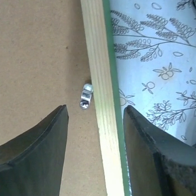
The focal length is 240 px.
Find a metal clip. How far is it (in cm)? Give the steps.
Position in the image: (85, 97)
Edges: (83, 109), (89, 82)
Size in pixels = √((89 − 83)² + (109 − 82)²) = 28 px
Physical size ≈ 2.3 cm
Distance = focal length × physical size ÷ size in pixels = 240 × 2.3 ÷ 28 = 19.7 cm
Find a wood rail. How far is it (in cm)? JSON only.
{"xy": [94, 45], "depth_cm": 17.0}
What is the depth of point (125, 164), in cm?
19.6
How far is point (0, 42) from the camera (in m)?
0.199
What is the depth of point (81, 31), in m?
0.179
